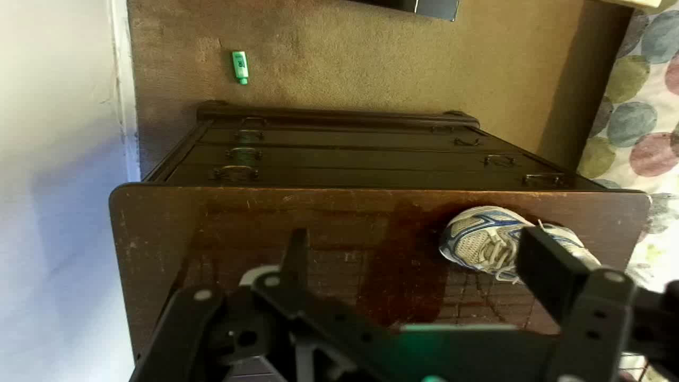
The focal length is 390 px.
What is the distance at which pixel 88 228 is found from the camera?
1009 mm

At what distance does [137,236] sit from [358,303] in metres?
0.376

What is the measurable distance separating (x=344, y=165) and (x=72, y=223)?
2.217 feet

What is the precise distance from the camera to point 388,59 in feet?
4.287

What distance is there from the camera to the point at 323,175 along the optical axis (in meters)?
0.682

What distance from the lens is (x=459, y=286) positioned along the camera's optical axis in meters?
0.712

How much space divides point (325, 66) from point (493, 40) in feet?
1.904

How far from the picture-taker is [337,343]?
84mm

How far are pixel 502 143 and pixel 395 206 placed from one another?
0.615 meters

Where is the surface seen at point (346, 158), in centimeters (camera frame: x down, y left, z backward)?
(-7.4, -0.6, -81.4)

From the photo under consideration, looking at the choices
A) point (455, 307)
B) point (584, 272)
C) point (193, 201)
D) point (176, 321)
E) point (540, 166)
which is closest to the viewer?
point (176, 321)

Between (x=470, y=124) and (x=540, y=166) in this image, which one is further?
(x=470, y=124)

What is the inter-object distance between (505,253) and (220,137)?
27.46 inches

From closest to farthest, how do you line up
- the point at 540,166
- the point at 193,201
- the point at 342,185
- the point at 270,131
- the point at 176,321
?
the point at 176,321 < the point at 193,201 < the point at 342,185 < the point at 540,166 < the point at 270,131

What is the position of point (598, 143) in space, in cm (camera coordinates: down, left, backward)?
(-17.0, -85.5, -130.5)

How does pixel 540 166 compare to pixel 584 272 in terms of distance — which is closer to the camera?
pixel 584 272

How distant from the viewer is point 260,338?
0.381ft

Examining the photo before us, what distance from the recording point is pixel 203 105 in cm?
125.3

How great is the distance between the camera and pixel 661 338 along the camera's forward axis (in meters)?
0.111

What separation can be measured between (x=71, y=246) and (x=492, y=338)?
3.526 feet

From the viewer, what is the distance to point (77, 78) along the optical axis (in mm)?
918

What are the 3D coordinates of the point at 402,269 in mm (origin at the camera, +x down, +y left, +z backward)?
(132, -104, -678)

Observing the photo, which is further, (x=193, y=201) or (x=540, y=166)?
(x=540, y=166)
